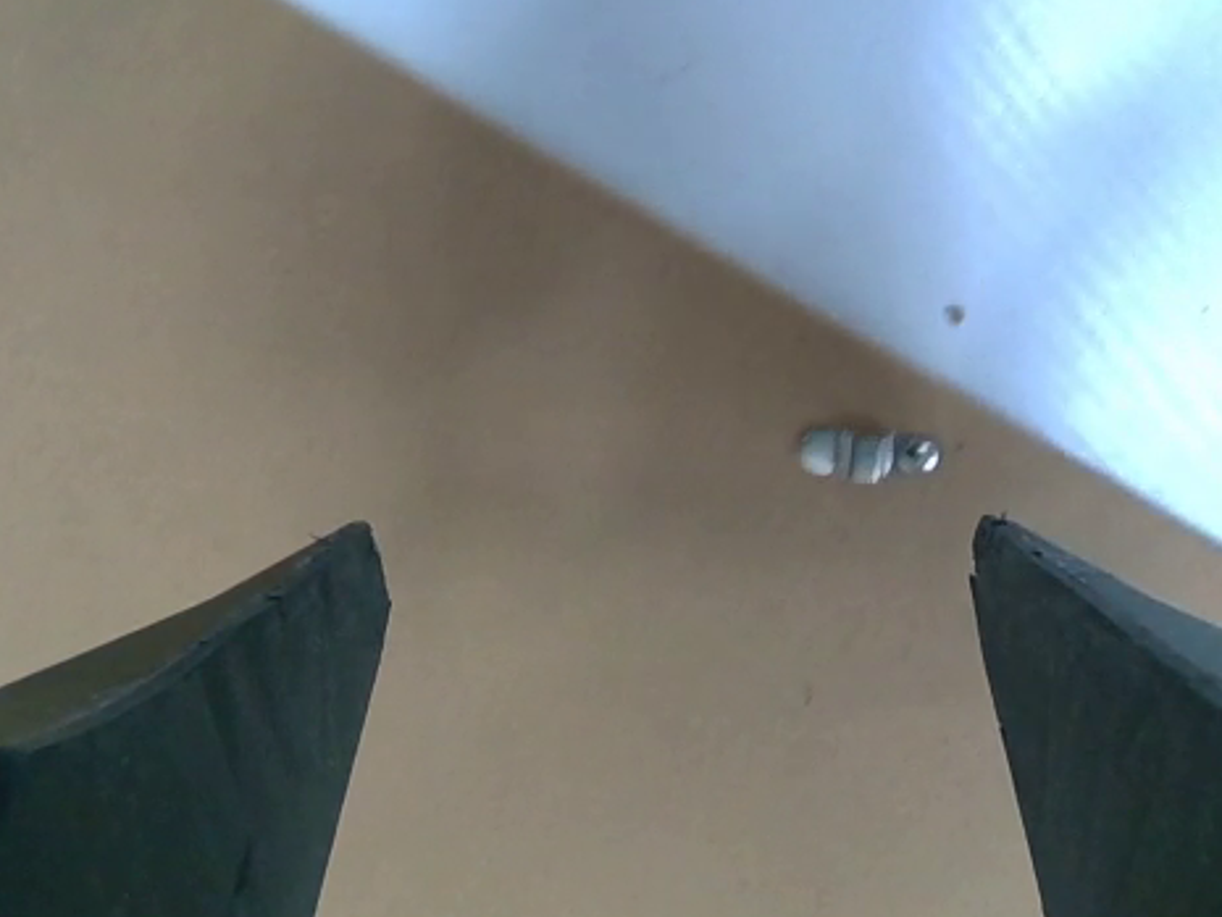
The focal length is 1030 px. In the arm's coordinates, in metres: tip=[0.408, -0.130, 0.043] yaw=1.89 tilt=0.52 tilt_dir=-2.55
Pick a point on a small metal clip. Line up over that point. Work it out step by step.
Small metal clip: at (852, 455)
Going straight down, the gripper lands at: (705, 470)
Error right in the image ≈ 0.024 m
Error up in the image ≈ 0.004 m
Image right, in the arm's axes = (cos(yaw), sin(yaw)) = (cos(1.89), sin(1.89)) = (-0.314, 0.949)
Image up, in the arm's axes = (-sin(yaw), cos(yaw)) = (-0.949, -0.314)
Move = error right × image right + error up × image up = 0.024 × (-0.314, 0.949) + 0.004 × (-0.949, -0.314) = (-0.011, 0.022) m
Goal = tip + move = (0.408, -0.130) + (-0.011, 0.022) = (0.397, -0.108) m
Length of the move = √((-0.011)² + 0.022²) = 0.025 m
Lined up before the move (within 0.02 m)? 0.025 ≥ 0.02, so no
